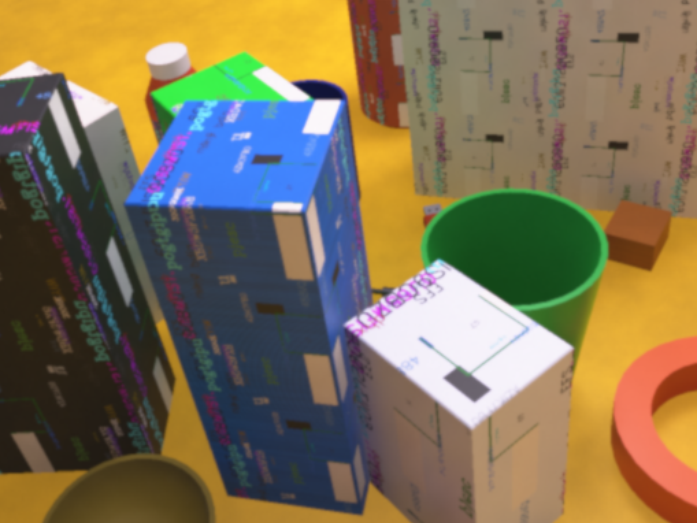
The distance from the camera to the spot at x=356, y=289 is 17 inches.
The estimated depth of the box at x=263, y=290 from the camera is 14 inches.
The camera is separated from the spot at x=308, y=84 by 25 inches.
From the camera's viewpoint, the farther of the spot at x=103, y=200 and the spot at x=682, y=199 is the spot at x=682, y=199.
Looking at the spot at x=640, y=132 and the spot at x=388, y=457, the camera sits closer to the spot at x=388, y=457.
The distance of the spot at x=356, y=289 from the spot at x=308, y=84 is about 10 inches.
